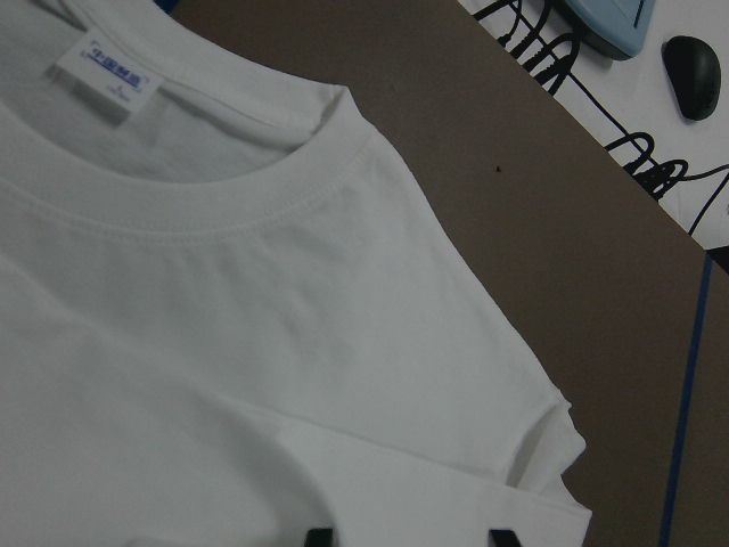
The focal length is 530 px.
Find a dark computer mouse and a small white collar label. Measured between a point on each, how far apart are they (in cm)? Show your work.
Dark computer mouse: pixel (688, 74), depth: about 64.0 cm
Small white collar label: pixel (105, 72), depth: about 19.9 cm
Difference across the image: about 51.9 cm
Depth difference = 64.0 - 19.9 = 44.1 cm
Distance = sqrt(difference across the image^2 + depth difference^2) = sqrt(51.9^2 + 44.1^2) = 68.1 cm
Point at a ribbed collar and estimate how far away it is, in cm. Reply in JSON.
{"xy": [285, 182], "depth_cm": 23.3}
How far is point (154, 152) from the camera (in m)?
0.207
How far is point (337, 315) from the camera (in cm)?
23.7
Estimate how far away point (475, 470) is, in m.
0.262
